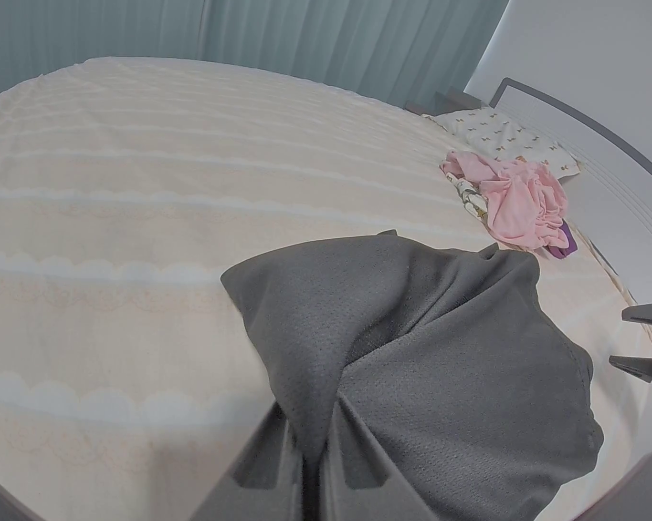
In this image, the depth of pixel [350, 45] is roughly 110 cm.
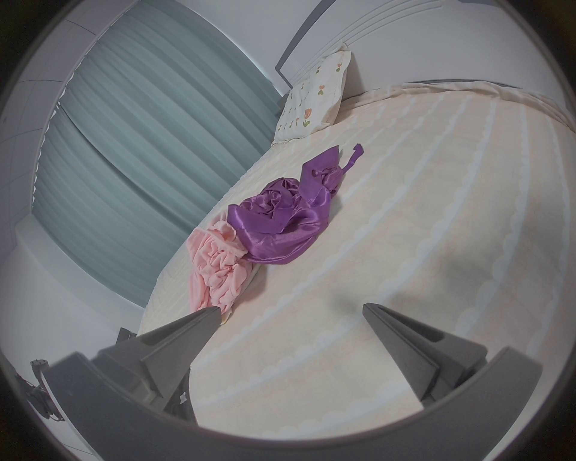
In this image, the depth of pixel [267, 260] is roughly 26 cm.
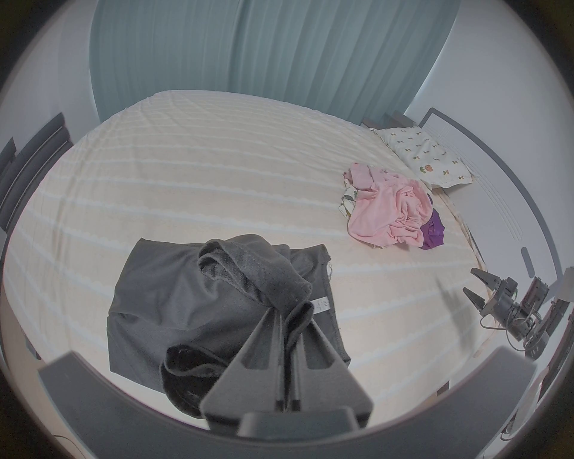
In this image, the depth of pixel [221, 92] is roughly 79 cm.
